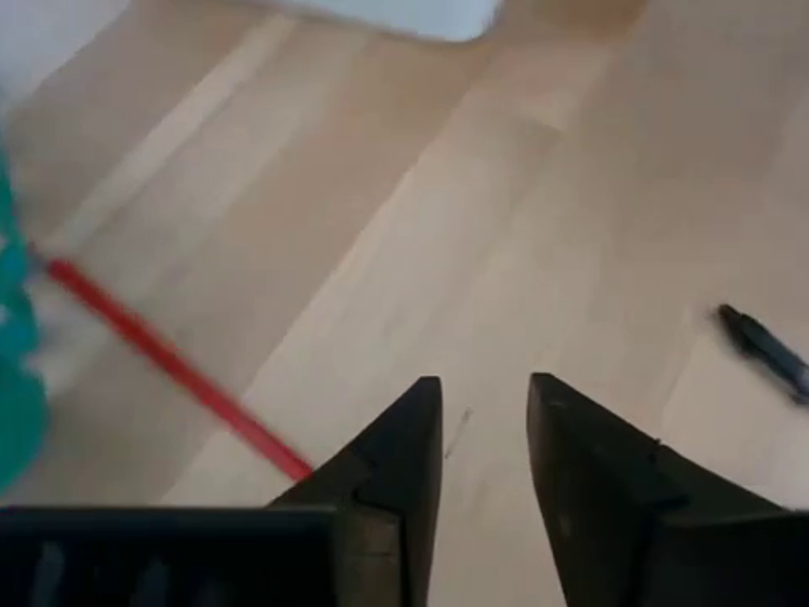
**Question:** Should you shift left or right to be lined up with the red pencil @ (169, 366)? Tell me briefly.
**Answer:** From what I can see, left.

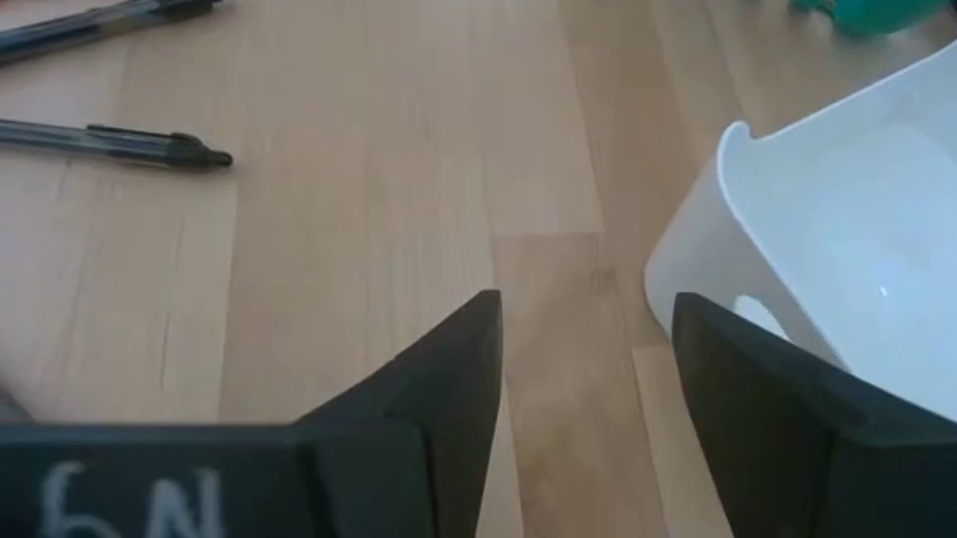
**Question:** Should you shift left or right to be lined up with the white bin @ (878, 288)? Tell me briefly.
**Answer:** From what I can see, right.

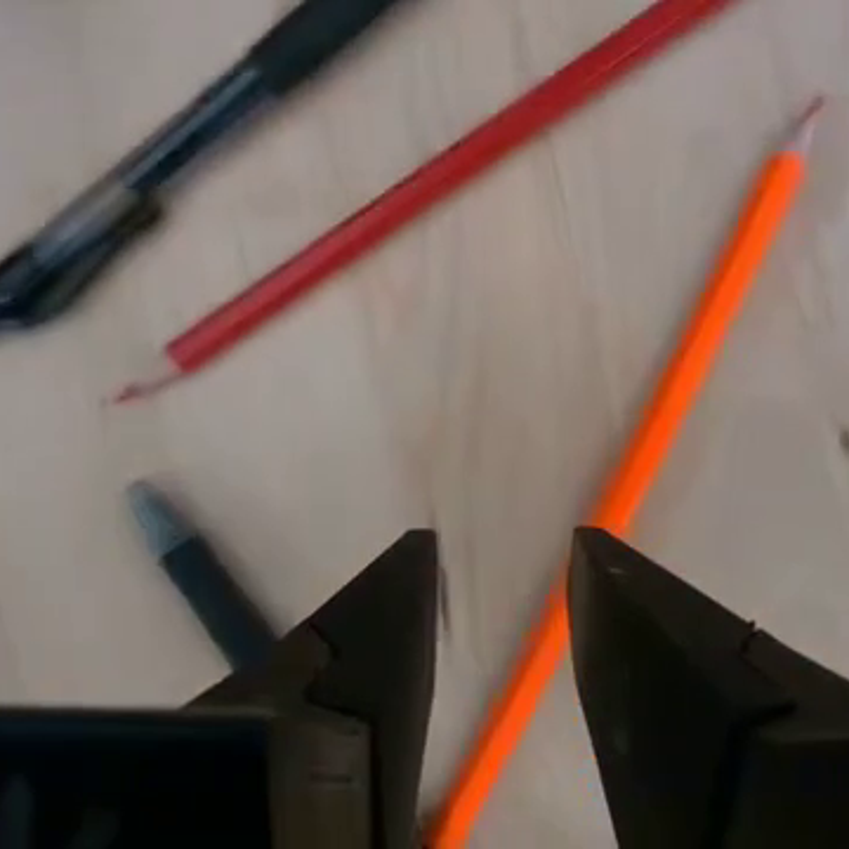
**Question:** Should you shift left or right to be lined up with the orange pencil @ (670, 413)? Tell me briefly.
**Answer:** From what I can see, right.

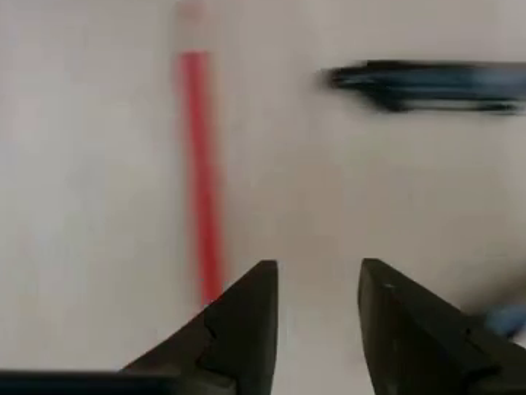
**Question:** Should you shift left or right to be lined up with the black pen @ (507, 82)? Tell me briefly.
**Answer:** From what I can see, right.

